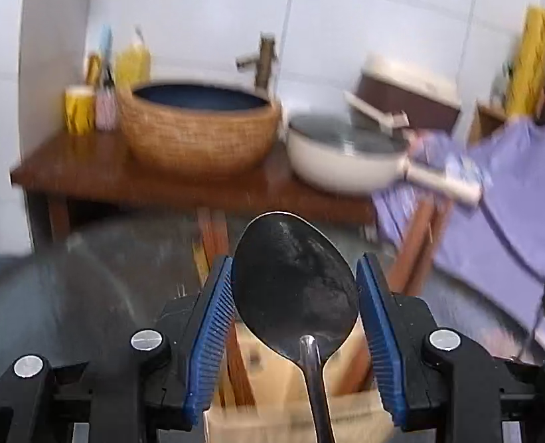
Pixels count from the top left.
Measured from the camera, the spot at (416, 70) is 98 centimetres away.
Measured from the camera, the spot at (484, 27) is 111 centimetres away.
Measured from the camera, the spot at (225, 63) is 111 centimetres away.
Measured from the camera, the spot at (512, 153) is 97 centimetres away.
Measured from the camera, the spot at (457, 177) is 80 centimetres away.
